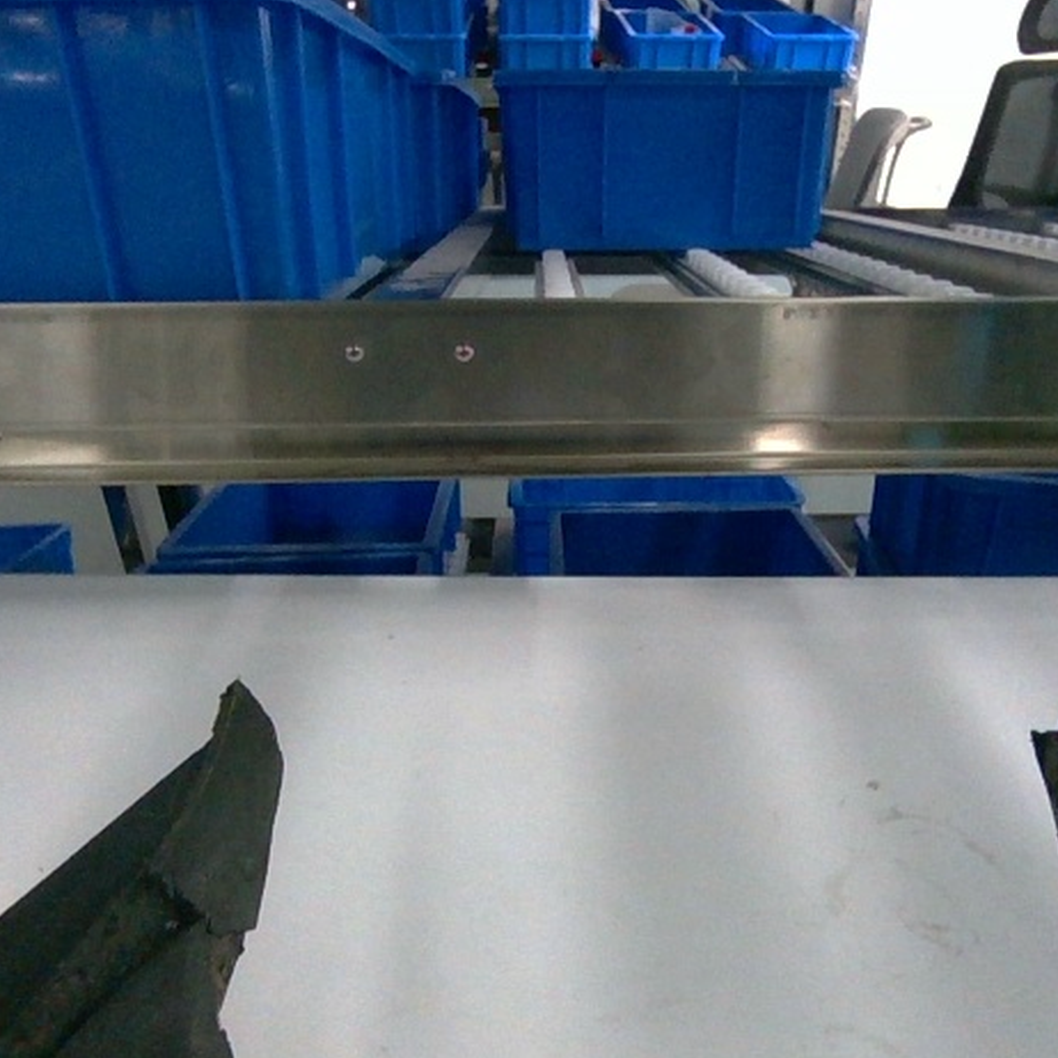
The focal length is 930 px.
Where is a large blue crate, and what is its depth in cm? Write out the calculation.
Location: (624, 159)
Edges: (504, 161), (825, 161)
Apparent size = 825 - 504 = 321 px
Physical size ~ 32.7 cm
Distance from the camera = focal length * physical size / apparent size = 930 * 32.7 / 321 = 94.7 cm
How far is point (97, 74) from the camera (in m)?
0.43
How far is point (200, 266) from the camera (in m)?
0.47
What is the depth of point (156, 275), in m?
0.48
